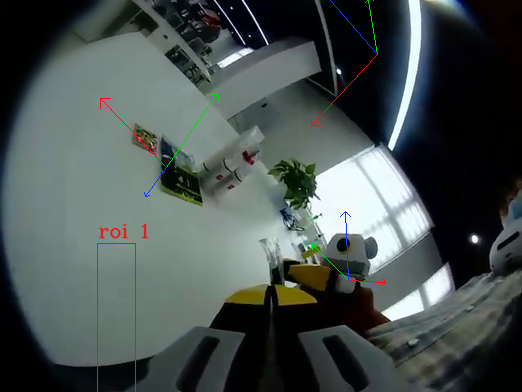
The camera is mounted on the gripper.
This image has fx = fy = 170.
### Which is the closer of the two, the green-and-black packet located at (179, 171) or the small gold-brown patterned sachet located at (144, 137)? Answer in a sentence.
The small gold-brown patterned sachet is closest.

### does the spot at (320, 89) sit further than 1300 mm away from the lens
Yes

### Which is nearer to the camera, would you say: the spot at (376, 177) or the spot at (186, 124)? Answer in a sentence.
That would be the spot at (186, 124).

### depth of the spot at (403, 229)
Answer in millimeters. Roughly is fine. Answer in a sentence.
I'd say 2059 mm.

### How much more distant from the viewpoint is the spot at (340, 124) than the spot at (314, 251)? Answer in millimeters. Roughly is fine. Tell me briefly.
Approximately 1632 mm.

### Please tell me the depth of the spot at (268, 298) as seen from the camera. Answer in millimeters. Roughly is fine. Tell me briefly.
98 mm from the camera.

